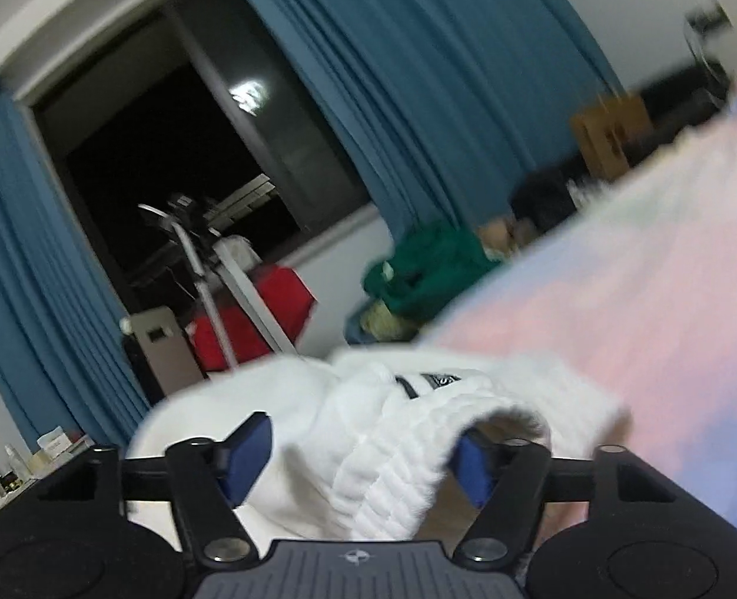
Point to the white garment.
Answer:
(382, 436)

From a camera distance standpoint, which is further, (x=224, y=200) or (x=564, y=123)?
(x=224, y=200)

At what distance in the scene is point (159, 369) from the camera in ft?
3.35

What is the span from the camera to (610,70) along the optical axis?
4.861 ft

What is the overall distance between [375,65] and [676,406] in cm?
162.4

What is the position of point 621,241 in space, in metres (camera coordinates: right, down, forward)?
(0.299, -0.069, 0.453)

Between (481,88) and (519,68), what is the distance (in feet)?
0.68

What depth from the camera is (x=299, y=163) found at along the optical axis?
181.0 cm

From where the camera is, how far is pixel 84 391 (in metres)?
1.69

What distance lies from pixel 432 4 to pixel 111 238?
1.86m

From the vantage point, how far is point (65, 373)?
169.1 centimetres

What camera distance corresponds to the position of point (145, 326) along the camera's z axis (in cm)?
104.0

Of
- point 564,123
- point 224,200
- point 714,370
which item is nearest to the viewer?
point 714,370

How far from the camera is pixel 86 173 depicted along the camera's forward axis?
186.1 centimetres

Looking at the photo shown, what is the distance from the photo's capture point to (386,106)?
153.6 centimetres

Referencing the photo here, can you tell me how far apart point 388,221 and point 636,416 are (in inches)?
56.23

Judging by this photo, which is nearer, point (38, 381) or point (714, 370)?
point (714, 370)

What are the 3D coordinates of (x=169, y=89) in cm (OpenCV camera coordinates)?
(-97.0, -103.6, 181.5)
